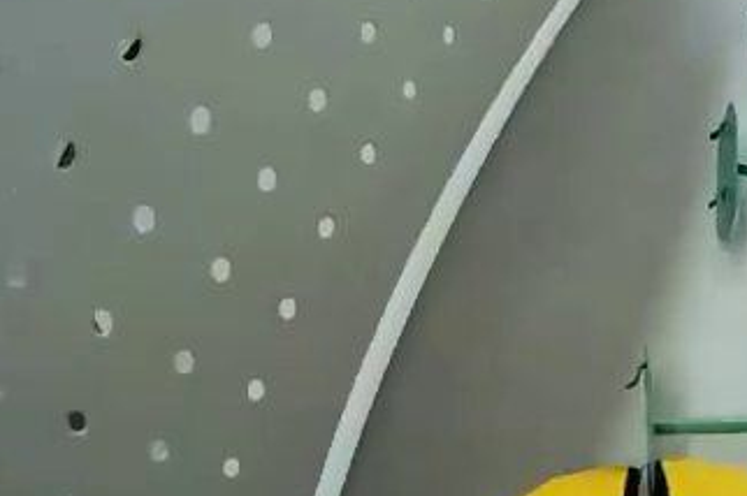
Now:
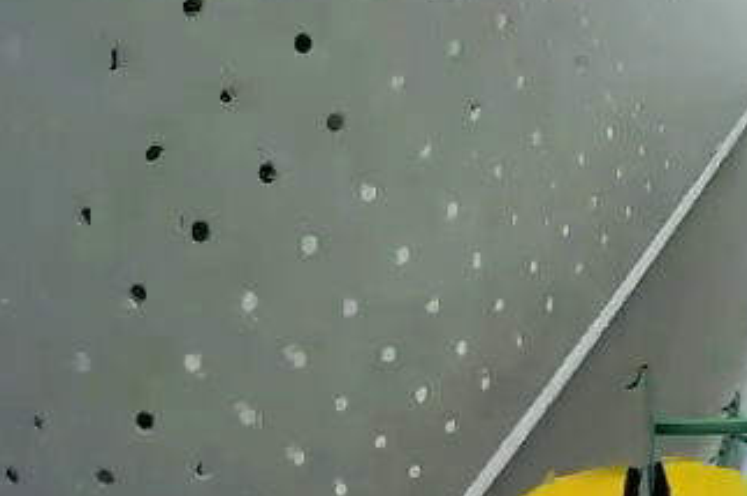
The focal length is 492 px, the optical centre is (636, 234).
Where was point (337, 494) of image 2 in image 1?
[185, 379]
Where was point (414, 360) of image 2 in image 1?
[245, 134]
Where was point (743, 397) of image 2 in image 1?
[731, 131]
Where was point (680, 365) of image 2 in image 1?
[638, 103]
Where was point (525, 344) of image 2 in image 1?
[419, 99]
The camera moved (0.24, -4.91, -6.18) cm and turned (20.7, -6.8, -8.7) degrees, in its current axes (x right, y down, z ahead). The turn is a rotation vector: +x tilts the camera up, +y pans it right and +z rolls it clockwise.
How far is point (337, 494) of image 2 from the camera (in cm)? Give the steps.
In image 1: (185, 379)
Lens distortion: too large to triangulate
Depth ≈ 13.7 cm
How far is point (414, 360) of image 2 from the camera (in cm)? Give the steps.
In image 1: (245, 134)
Lens distortion: too large to triangulate
Depth ≈ 16.6 cm
